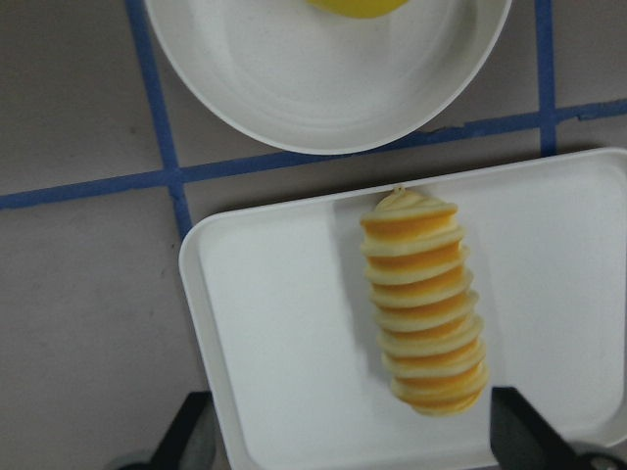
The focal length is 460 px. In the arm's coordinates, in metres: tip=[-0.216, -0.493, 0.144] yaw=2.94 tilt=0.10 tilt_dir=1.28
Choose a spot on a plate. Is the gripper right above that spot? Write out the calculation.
Plate: pixel (310, 80)
Spot straight below the gripper: (335, 273)
Error right in the image ~ -0.014 m
Error up in the image ~ 0.124 m
Image right, in the arm's axes = (cos(yaw), sin(yaw)) = (cos(2.94), sin(2.94)) = (-0.980, 0.200)
Image up, in the arm's axes = (-sin(yaw), cos(yaw)) = (-0.200, -0.980)
Move = error right * image right + error up * image up = -0.014 * (-0.980, 0.200) + 0.124 * (-0.200, -0.980) = (-0.011, -0.124) m
New position = tip + move = (-0.216, -0.493) + (-0.011, -0.124) = (-0.227, -0.617) m
Distance to move = sqrt((-0.011)**2 + (-0.124)**2) = 0.124 m
Lined up (within 0.02 m)? 0.124 >= 0.02, so no
